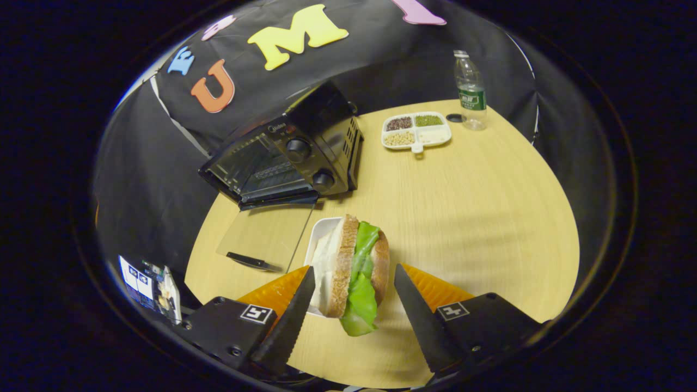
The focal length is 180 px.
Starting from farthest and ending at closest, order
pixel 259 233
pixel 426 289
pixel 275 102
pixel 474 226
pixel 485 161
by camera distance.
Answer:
pixel 275 102 → pixel 259 233 → pixel 485 161 → pixel 474 226 → pixel 426 289

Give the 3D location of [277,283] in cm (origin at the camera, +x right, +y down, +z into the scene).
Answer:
(-5.2, 6.8, 10.3)

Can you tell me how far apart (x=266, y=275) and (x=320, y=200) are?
0.211 meters

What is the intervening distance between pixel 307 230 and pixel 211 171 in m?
0.310

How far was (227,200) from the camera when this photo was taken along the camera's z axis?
602 mm

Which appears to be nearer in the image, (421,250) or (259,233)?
(421,250)

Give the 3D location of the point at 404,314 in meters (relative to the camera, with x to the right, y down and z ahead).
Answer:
(0.067, 0.159, 0.159)

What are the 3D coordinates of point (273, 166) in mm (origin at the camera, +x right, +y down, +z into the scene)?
(-211, -102, 440)

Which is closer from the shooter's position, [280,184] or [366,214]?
[366,214]

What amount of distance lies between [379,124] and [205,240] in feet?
2.713

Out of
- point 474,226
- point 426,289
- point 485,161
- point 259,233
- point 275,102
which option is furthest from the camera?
point 275,102

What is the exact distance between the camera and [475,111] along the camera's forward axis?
9.12 inches

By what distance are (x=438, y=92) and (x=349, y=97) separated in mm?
303

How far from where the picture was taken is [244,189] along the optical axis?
1.382ft

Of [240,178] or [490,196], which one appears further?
[240,178]

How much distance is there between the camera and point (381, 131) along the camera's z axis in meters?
0.397

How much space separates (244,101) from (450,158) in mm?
741

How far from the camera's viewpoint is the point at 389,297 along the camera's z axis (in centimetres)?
18.2

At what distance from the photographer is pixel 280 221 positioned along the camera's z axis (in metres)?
0.365

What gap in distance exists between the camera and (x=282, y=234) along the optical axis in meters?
0.337

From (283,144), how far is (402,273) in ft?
0.741

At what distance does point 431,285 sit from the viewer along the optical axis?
0.314 feet

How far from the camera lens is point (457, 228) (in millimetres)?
196
